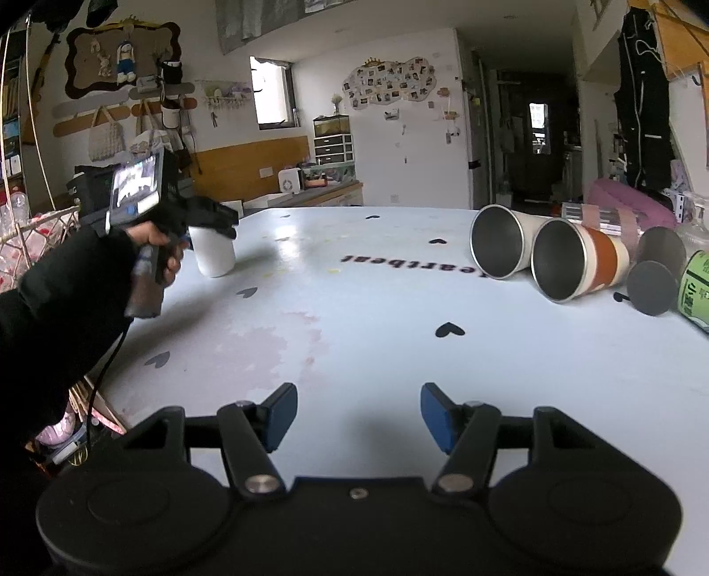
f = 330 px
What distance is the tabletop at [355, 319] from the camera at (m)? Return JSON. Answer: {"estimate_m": 0.304}
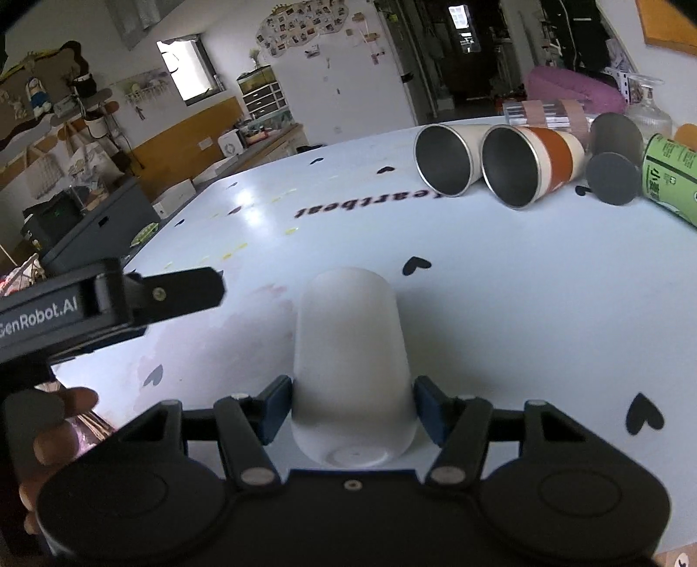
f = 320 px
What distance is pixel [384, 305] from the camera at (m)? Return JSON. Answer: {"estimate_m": 0.149}
